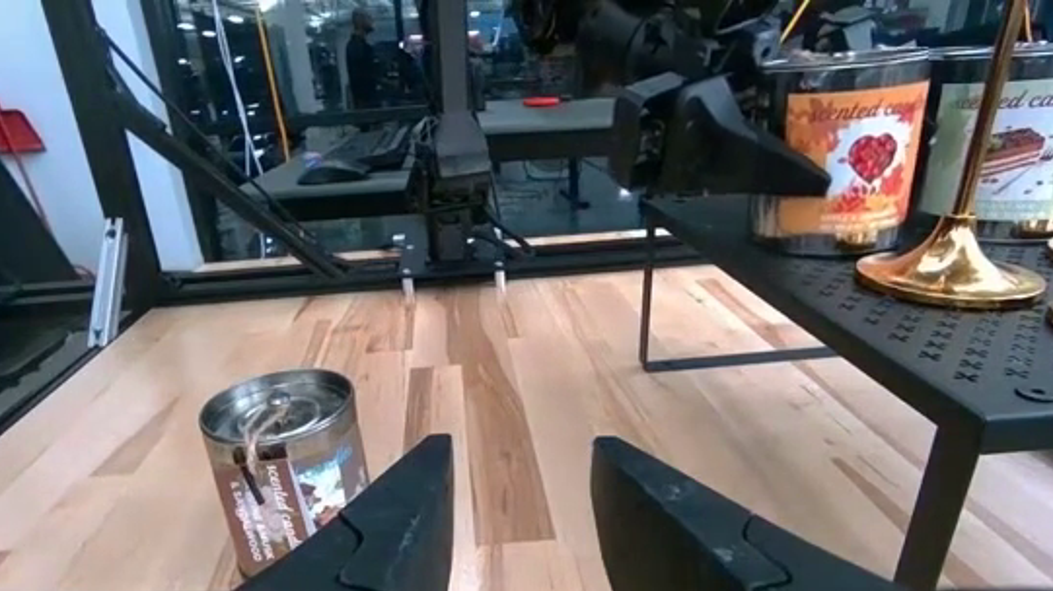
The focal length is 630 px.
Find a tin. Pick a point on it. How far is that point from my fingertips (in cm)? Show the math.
Where the fingertips would meet: pixel (525, 460), depth: about 10.9 cm
Tin: pixel (281, 436), depth: about 28.7 cm
Ahead = object depth - fingertip depth = 28.7 - 10.9 = 17.8 cm
Right of the fingertips: about -9.4 cm
Down from the fingertips: about 1.9 cm
Straight-line distance = sqrt(ahead^2 + right^2 + down^2) = sqrt(17.8^2 + (-9.4)^2 + 1.9^2) = 20.2 cm
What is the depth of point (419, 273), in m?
0.768
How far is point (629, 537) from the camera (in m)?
0.087
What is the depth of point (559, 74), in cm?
44.5
